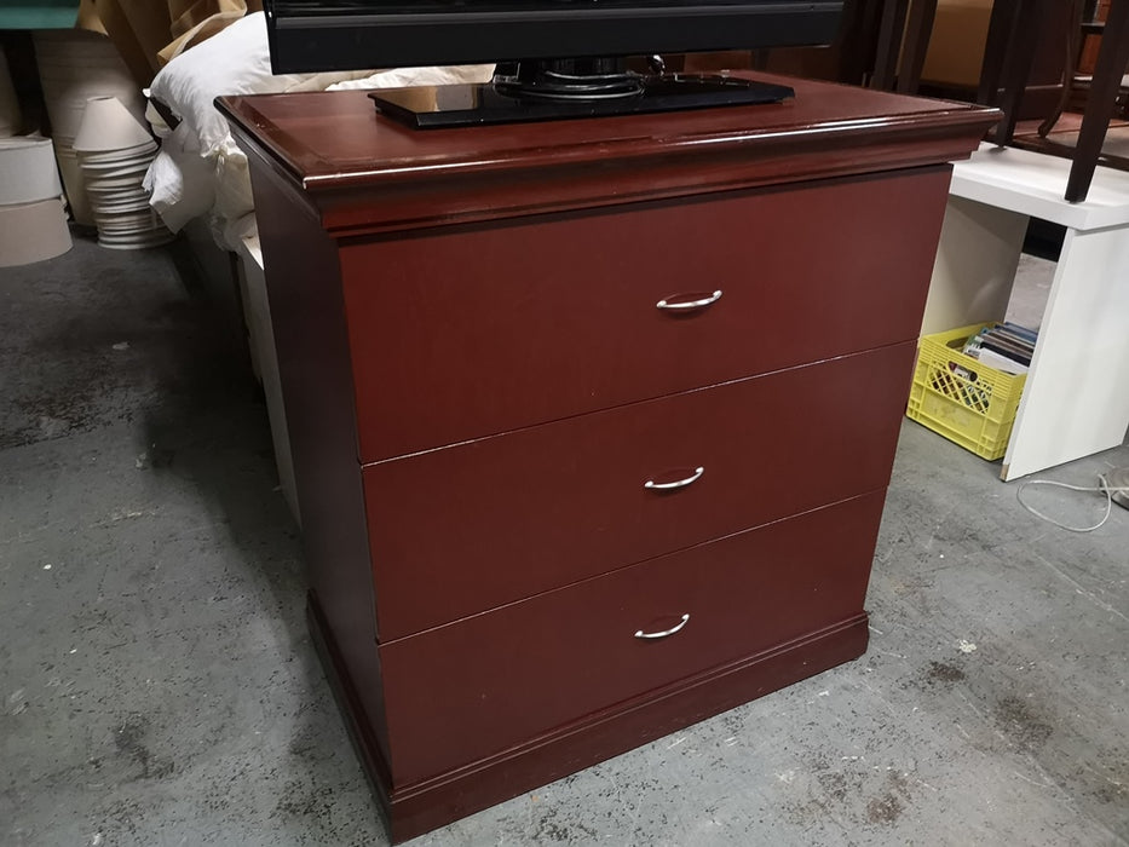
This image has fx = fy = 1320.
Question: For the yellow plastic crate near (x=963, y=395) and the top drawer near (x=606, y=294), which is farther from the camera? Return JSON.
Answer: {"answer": "yellow plastic crate"}

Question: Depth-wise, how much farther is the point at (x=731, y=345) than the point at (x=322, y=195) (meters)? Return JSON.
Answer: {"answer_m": 0.34}

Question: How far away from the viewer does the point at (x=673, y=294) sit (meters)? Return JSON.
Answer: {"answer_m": 1.71}

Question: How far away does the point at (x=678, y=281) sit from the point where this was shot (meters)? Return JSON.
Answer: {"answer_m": 1.71}

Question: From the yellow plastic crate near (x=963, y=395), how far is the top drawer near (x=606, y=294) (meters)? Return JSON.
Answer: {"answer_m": 1.50}

